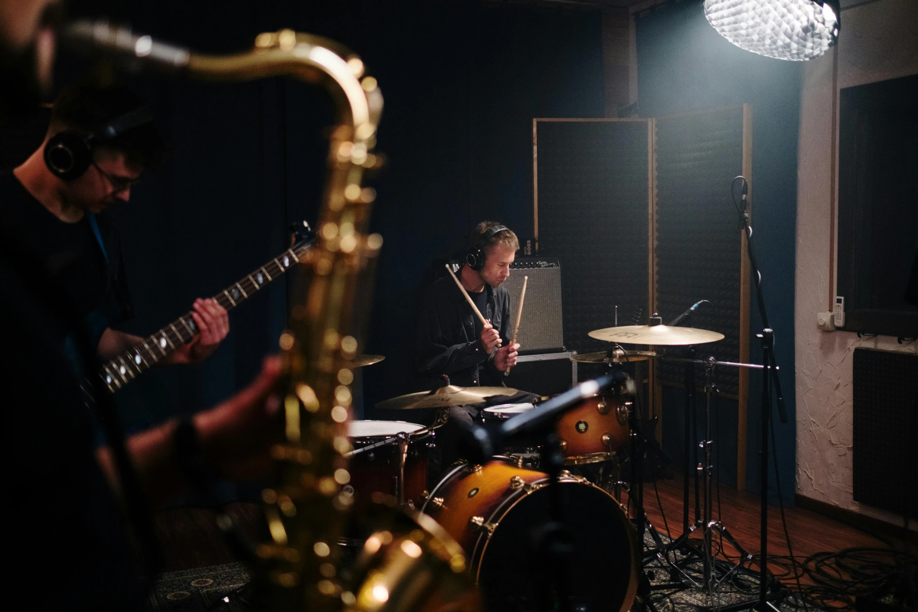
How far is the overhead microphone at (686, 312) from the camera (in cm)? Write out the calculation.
Edge pixels: (667, 324), (708, 301)
Actual span across the view ≈ 21.0 cm
Span in pixels = √((708 - 667)² + (324 - 301)²) = 47 px
Focal length ≈ 790 px
Depth = focal length · actual span / span in pixels = 790 · 21.0 / 47 = 353.0 cm
